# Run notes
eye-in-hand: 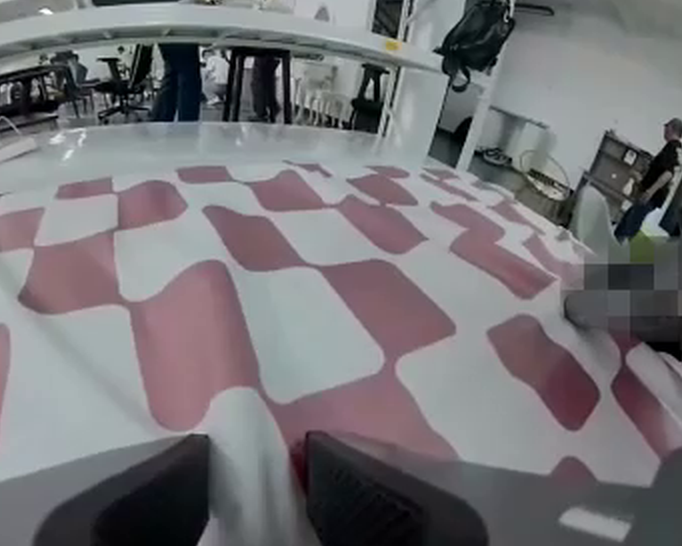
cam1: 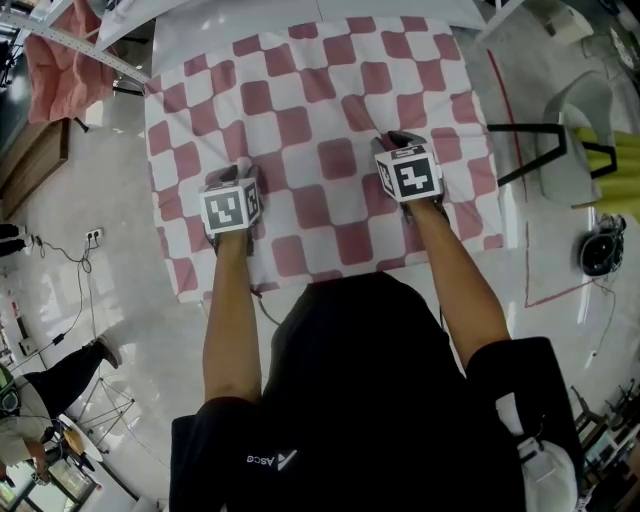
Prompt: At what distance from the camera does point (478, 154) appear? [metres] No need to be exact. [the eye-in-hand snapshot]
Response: 4.6 m

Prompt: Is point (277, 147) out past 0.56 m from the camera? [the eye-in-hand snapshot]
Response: Yep

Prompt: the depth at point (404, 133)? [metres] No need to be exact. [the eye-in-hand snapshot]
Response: 1.7 m

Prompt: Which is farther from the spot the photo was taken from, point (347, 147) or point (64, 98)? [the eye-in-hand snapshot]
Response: Point (64, 98)

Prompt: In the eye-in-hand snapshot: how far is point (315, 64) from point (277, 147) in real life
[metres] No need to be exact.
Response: 3.5 m

